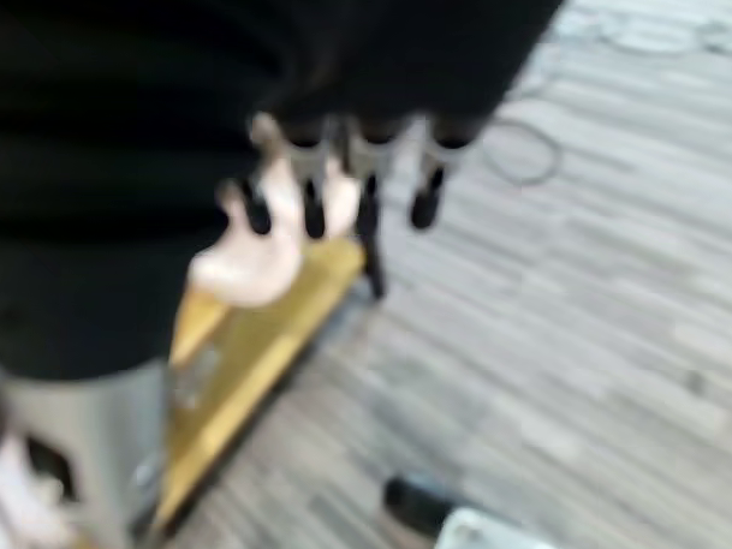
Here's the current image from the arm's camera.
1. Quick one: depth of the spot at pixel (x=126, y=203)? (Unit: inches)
2.6 in.
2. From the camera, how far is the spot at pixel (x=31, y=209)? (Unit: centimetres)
6.3 cm.
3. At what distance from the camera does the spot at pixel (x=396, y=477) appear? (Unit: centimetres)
53.9 cm.
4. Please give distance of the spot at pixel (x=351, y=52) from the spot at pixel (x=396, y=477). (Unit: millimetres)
574 mm.
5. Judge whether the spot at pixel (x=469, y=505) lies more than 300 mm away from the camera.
Yes.
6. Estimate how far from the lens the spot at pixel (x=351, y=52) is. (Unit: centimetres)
7.7 cm.
